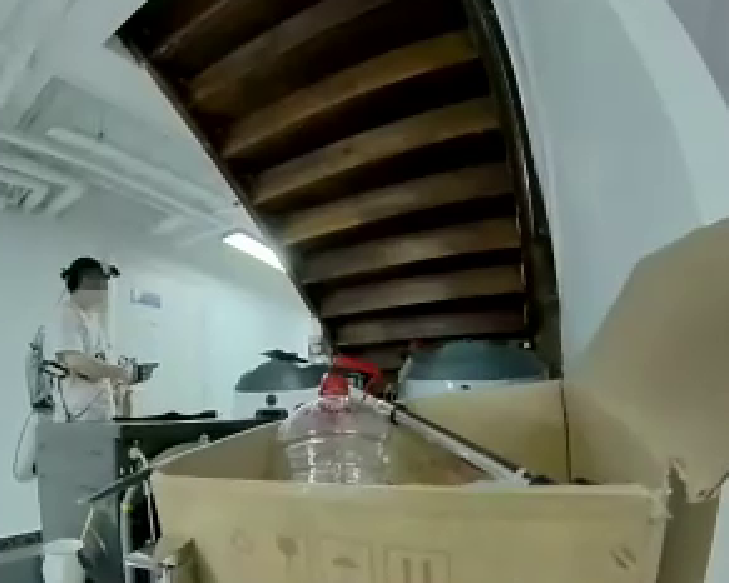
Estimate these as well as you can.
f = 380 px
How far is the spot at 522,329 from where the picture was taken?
Approximately 216.3 cm.
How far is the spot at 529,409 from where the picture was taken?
Approximately 73.1 cm.
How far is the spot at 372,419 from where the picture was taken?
Approximately 67.9 cm.
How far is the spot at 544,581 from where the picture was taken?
Approximately 20.6 cm.
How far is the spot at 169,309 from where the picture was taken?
Approximately 288.2 cm.
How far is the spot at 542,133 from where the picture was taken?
Approximately 183.6 cm.
